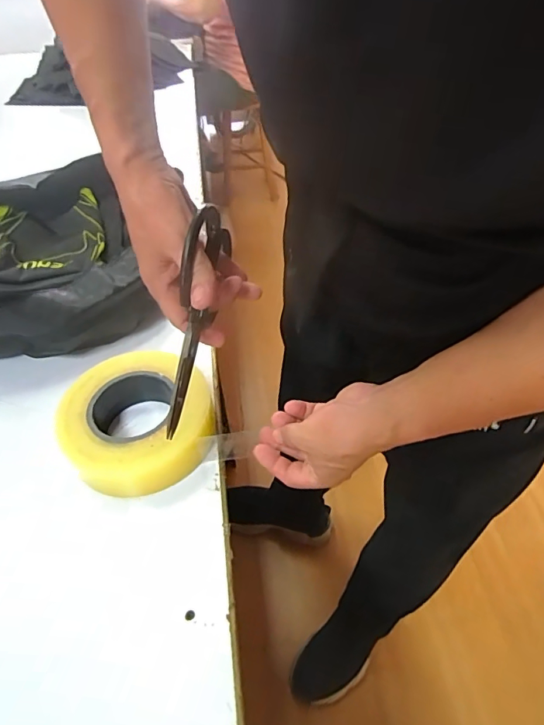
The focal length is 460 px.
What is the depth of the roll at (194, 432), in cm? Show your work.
Opposite edges: (60, 449), (210, 386)
Physical size across the line of sight ~ 16.0 cm
Size in pixels = sqrt((210 - 60)**2 + (449 - 386)**2) = 163 px
Depth = focal length * physical size / size in pixels = 460 * 16.0 / 163 = 45.2 cm
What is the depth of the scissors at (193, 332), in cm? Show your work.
Opposite edges: (220, 215), (166, 437)
Physical size across the line of sight ~ 18.2 cm
Size in pixels = sqrt((220 - 166)**2 + (437 - 215)**2) = 228 px
Depth = focal length * physical size / size in pixels = 460 * 18.2 / 228 = 36.7 cm
